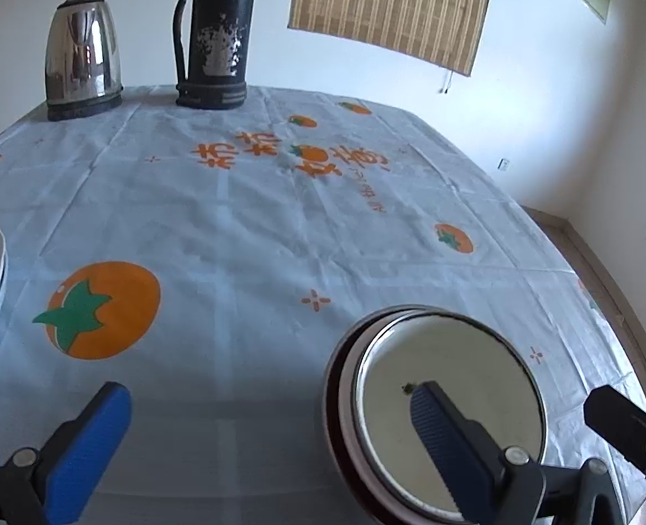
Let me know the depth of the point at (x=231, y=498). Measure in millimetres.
134mm.

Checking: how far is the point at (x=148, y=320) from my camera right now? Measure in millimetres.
200mm.

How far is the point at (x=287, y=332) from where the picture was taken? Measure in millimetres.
223mm.

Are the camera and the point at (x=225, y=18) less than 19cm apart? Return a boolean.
False

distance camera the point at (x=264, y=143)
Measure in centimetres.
45.1cm.

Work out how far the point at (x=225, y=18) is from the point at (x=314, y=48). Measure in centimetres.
140.5cm.

